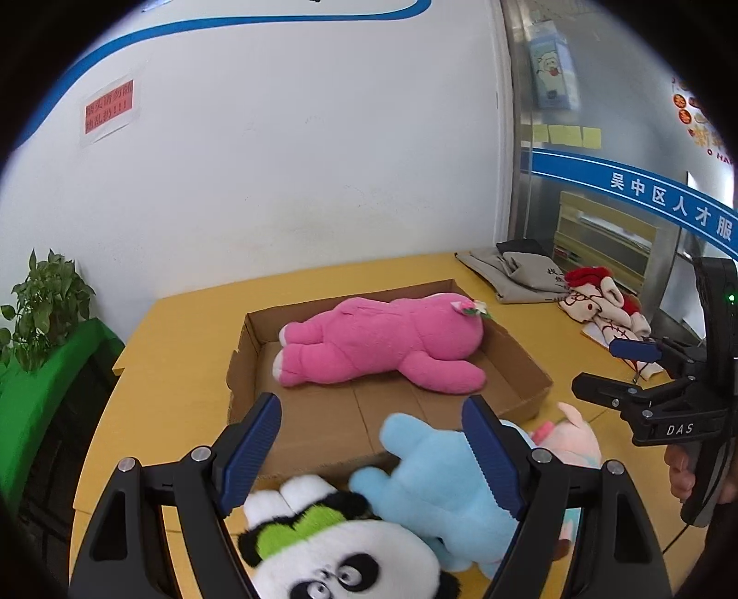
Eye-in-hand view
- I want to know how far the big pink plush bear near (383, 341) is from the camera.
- The depth is 42.3 centimeters.
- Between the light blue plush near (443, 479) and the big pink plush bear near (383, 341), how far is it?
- My estimate is 24.0 centimeters.
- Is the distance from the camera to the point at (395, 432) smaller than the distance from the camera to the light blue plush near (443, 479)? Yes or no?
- no
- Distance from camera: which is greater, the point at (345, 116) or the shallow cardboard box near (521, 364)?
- The point at (345, 116) is more distant.
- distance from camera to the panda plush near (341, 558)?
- Depth: 15.0 centimeters.
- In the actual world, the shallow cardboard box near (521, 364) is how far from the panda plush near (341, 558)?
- Around 37.2 centimeters.
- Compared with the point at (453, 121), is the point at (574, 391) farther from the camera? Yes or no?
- no
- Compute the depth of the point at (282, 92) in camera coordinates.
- The depth is 58.8 centimeters.
